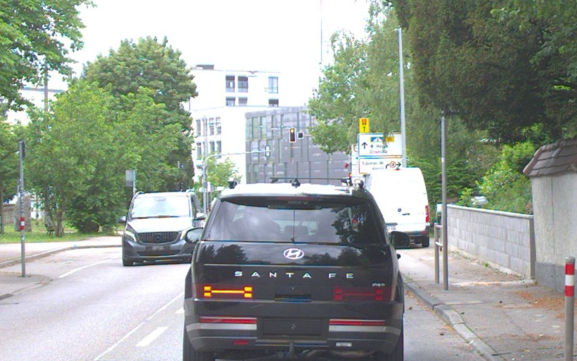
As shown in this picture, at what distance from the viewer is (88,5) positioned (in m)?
59.9

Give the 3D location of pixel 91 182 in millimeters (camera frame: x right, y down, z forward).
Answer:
(-8278, 83, 80247)

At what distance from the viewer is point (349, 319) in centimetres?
1516

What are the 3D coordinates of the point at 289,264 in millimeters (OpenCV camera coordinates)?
(11, 661, 15125)

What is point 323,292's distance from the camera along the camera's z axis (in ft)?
49.8

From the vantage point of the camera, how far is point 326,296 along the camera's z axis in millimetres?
15220

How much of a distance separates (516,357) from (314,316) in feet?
14.4

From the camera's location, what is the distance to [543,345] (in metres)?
20.0

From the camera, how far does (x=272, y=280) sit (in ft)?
49.6

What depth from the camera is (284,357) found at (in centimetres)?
1587

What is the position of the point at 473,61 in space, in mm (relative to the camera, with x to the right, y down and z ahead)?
(2507, -1600, 25743)

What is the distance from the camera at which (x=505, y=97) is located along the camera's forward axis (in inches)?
1030

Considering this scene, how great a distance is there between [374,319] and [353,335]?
22cm

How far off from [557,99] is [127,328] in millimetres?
8594

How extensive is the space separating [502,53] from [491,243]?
1970 cm

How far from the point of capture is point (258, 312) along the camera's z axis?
1519cm
